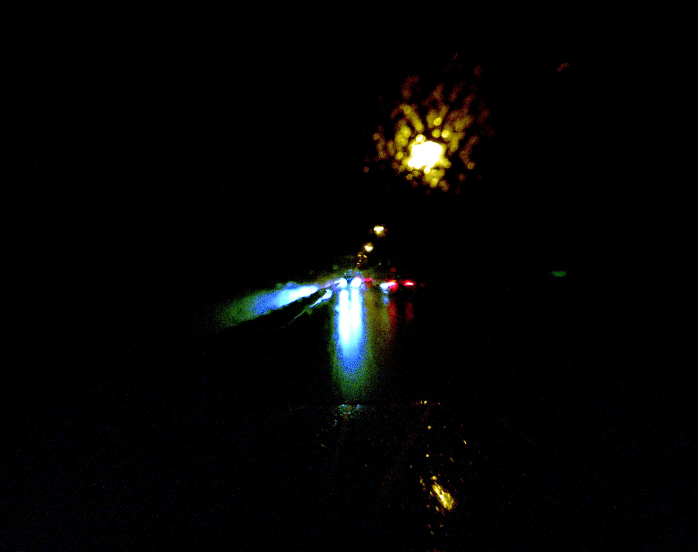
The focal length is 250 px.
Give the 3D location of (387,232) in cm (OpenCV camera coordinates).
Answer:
(303, -372, 1974)

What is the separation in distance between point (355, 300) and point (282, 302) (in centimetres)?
610

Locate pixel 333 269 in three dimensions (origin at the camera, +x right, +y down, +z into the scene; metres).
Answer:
(-3.20, -1.87, 47.41)

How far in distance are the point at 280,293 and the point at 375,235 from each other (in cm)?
1174

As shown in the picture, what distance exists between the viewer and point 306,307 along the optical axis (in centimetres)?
1230

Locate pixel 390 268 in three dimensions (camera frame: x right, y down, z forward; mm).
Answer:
(7163, -1844, 43396)

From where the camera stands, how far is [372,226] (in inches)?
685

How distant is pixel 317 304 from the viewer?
1484 cm

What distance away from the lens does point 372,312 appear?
36.1 ft

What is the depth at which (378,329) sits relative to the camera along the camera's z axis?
7.58 meters

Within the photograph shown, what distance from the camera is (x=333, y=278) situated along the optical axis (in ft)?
152

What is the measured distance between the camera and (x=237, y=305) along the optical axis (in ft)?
24.2

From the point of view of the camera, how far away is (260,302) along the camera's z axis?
9.06 m

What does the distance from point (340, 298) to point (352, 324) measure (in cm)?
1012

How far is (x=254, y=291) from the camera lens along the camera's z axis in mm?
8802

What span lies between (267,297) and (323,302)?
6005 millimetres

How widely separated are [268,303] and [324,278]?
71.9 feet
